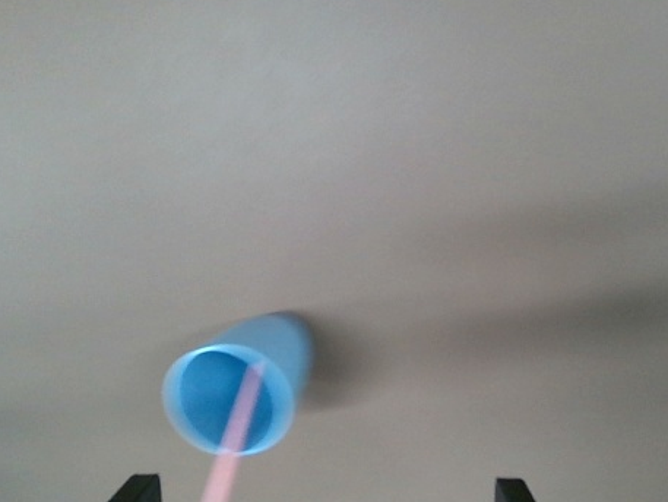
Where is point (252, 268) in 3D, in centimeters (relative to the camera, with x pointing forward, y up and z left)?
(45.8, -1.5, 6.5)

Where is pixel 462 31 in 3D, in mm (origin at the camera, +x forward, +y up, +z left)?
(390, 150, -88)

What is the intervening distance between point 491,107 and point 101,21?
0.969 feet

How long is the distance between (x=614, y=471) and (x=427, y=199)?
26.6cm

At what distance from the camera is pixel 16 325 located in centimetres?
51.6

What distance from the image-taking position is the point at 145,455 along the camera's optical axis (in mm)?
518

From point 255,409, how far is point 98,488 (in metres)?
0.224

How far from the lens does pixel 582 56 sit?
37.6cm

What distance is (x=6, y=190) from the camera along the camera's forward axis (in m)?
0.489

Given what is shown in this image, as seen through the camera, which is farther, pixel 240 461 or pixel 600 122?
pixel 240 461

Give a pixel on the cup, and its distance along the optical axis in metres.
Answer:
(231,398), 0.434 metres

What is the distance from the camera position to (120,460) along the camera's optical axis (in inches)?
20.64

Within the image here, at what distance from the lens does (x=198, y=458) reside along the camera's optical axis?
1.661 ft

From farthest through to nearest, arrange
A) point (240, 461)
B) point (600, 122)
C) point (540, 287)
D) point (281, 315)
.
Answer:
point (240, 461), point (281, 315), point (540, 287), point (600, 122)

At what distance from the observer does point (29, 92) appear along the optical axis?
1.530 feet

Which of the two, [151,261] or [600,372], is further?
[151,261]

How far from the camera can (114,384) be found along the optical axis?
0.508 meters

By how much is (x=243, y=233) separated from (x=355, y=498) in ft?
0.815
